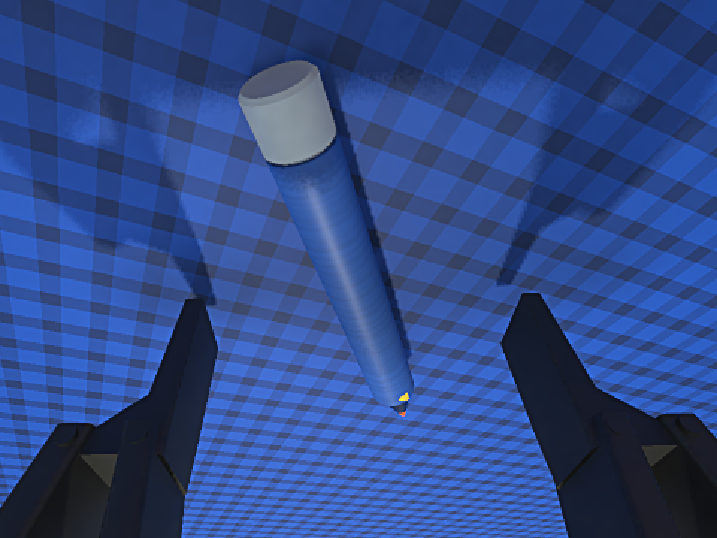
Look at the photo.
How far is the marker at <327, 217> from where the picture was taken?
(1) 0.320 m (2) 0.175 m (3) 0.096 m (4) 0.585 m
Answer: (3)
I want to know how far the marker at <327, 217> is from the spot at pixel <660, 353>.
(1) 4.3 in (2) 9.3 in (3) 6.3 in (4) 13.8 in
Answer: (3)
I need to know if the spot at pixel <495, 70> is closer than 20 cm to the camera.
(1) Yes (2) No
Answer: (1)
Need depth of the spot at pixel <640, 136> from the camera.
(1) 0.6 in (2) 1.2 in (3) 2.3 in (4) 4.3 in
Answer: (4)
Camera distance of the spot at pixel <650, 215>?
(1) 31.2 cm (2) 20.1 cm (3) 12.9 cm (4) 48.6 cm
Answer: (3)
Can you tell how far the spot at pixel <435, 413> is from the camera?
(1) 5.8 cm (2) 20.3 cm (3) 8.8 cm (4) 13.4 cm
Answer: (2)
